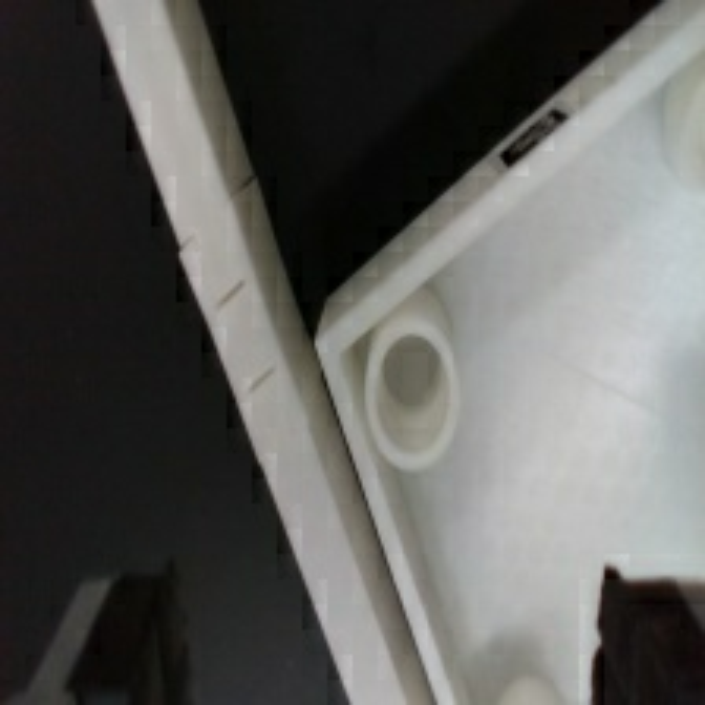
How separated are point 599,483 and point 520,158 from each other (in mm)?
89

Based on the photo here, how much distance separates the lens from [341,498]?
0.613 feet

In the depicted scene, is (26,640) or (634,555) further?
(26,640)

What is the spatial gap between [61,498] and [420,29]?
0.196m

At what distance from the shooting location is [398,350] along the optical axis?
0.193 m

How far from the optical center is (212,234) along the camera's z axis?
16.9 centimetres

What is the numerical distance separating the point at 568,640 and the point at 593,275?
0.091 metres

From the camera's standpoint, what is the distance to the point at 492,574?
21.3 cm

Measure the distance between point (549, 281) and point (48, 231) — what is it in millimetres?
200

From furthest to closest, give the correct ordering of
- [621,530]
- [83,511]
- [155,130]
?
[83,511]
[621,530]
[155,130]

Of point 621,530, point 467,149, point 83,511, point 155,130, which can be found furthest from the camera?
point 83,511

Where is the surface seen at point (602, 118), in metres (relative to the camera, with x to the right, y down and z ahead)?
(0.074, -0.039, 0.151)

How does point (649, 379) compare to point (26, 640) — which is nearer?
point (649, 379)

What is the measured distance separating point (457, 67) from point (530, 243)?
4.5 cm

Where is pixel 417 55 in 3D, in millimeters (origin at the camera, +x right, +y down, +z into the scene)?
(21, -59, 179)

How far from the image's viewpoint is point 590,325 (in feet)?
0.622

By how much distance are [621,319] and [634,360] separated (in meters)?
0.011

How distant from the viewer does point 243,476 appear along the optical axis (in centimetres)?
21.8

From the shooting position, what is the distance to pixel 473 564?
0.213m

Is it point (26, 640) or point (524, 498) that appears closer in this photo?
point (524, 498)

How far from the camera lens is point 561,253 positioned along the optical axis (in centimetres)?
18.6

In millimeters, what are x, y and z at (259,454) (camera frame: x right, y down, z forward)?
(-36, 22, 183)

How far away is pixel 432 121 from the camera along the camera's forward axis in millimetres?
183
